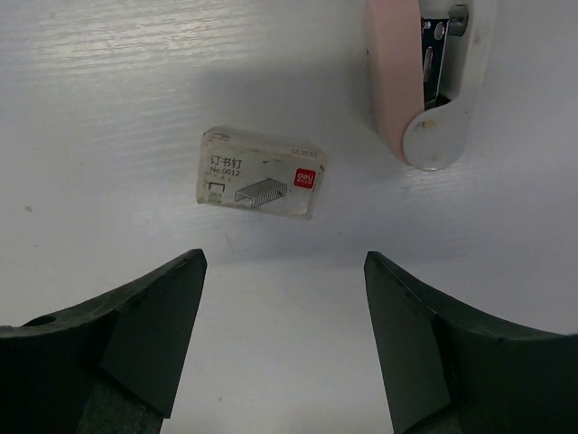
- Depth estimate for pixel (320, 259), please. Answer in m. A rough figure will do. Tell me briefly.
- Depth: 0.20m.
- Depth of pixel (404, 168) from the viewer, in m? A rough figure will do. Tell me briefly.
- Estimated at 0.17m.
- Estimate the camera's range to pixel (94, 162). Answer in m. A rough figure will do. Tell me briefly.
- About 0.16m from the camera.
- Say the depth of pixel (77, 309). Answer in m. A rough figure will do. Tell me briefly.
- 0.09m.
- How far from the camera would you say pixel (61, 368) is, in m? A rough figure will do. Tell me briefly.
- About 0.06m.
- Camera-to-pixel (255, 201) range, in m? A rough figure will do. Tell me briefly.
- Estimated at 0.16m.
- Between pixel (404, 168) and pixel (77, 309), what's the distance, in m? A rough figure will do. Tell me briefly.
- Close to 0.14m.
